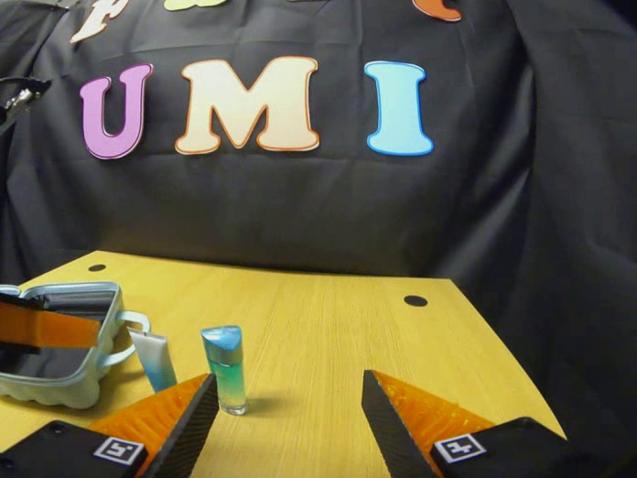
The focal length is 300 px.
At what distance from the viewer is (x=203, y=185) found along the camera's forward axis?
2.222ft

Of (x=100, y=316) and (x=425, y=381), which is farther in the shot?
(x=100, y=316)

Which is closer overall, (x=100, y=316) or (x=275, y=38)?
(x=100, y=316)

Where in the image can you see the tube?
(155, 358)

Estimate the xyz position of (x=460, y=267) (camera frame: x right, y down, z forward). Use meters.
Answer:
(0.400, 0.086, 0.745)

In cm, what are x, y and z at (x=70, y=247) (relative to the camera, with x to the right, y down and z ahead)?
(-83.9, 2.1, 73.0)

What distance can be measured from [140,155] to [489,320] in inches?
45.98

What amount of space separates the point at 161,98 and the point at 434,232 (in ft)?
2.682

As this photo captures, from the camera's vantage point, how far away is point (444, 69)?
0.593 meters

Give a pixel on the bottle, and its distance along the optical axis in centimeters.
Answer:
[227,369], 25.1 centimeters

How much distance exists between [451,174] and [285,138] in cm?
41.8

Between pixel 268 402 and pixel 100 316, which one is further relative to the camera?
pixel 100 316

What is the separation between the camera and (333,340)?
1.544 ft

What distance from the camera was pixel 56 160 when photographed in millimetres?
624

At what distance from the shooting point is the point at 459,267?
0.745 m

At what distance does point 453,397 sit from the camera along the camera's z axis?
32.2 cm

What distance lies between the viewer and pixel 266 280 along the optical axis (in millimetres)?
682

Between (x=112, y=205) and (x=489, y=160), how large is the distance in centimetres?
105.6

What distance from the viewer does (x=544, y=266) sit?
0.601 m

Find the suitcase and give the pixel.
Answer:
(51, 360)
